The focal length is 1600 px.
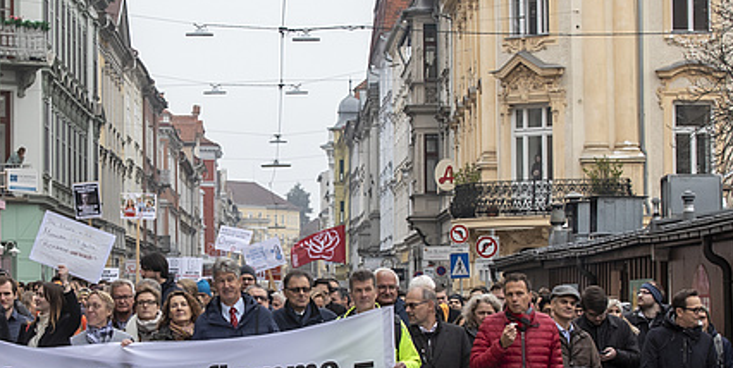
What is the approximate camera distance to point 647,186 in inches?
1715

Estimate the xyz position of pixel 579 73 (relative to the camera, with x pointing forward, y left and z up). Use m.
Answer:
(43.75, -5.64, 2.94)

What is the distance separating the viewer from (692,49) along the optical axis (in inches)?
1699

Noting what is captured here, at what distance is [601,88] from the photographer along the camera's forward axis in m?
43.9

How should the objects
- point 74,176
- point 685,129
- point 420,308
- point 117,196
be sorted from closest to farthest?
point 420,308
point 685,129
point 74,176
point 117,196

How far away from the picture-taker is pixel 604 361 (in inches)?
504

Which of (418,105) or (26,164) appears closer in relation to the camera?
(26,164)

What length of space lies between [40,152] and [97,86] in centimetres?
1772

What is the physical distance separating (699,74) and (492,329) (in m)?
33.0

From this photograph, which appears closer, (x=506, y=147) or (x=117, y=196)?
(x=506, y=147)

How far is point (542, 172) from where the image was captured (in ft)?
146

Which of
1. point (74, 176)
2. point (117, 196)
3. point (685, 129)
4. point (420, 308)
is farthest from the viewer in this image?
point (117, 196)

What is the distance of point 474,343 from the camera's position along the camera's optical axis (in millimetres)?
11926

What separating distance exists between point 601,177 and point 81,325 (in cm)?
3138

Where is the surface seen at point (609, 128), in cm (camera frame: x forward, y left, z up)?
(4376, -646, 147)

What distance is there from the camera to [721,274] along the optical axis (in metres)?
18.9

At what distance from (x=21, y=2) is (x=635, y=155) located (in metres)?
20.5

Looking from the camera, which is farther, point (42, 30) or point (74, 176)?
point (74, 176)

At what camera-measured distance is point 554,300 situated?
1226 centimetres

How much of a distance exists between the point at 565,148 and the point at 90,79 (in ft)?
92.1

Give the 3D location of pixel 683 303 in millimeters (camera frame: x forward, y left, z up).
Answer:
(12132, -2342, -891)

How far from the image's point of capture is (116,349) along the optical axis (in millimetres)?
10915

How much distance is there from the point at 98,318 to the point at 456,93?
42.2m
